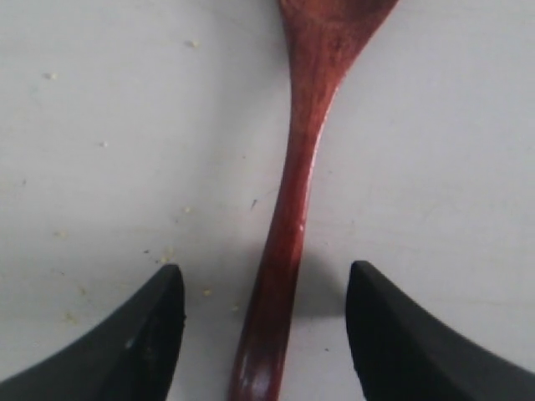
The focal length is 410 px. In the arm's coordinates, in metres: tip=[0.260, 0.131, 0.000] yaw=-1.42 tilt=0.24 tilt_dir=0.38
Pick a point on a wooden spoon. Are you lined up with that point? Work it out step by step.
Wooden spoon: pixel (328, 31)
Where the gripper would land: (264, 292)
Offset right in the picture ≈ 0.015 m
Offset up in the picture ≈ 0.074 m
Picture right, in the arm's axes = (cos(yaw), sin(yaw)) = (cos(-1.42), sin(-1.42)) = (0.150, -0.989)
Picture up, in the arm's axes = (-sin(yaw), cos(yaw)) = (0.989, 0.150)
Move = offset right × picture right + offset up × picture up = 0.015 × (0.150, -0.989) + 0.074 × (0.989, 0.150) = (0.075, -0.004) m
Target = tip + move = (0.260, 0.131) + (0.075, -0.004) = (0.335, 0.127) m
Length of the move = √(0.075² + (-0.004)²) = 0.075 m
Lined up (within 0.02 m)? 0.075 ≥ 0.02, so no
